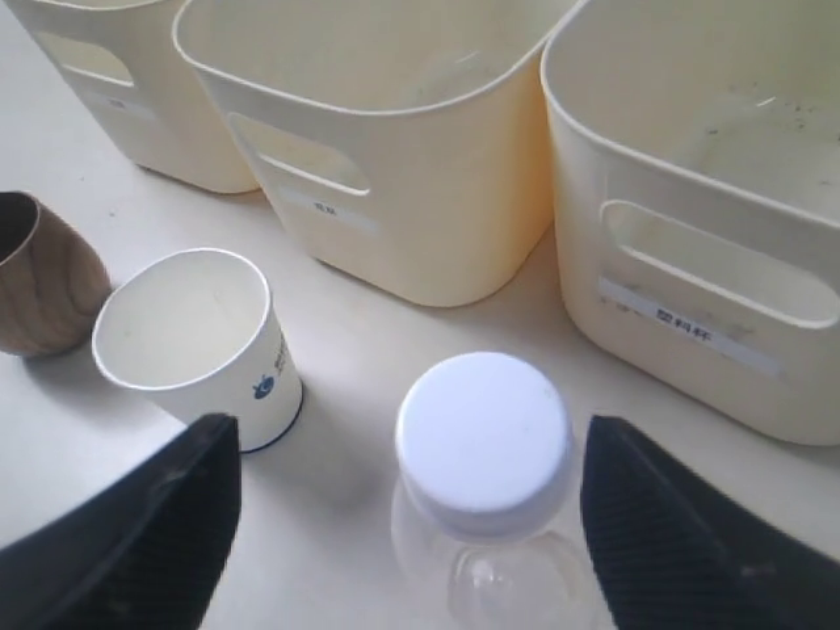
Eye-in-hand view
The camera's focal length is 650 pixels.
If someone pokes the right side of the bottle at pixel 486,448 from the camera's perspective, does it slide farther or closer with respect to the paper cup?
closer

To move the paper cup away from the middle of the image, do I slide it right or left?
left

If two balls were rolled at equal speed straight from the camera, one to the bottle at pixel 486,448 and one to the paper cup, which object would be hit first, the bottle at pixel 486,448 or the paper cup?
the bottle

